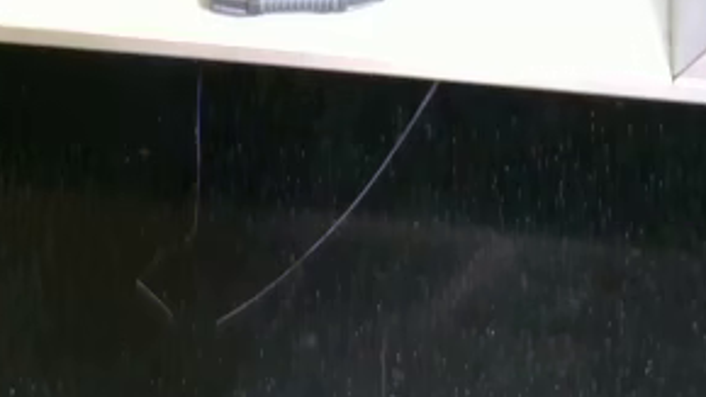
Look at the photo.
[INFO] lens-to-point at (23, 64) distance: 35 cm
[INFO] distance from camera to the point at (363, 283): 34 cm
[INFO] camera-nearest of the point at (237, 191) and the point at (446, 35): the point at (446, 35)
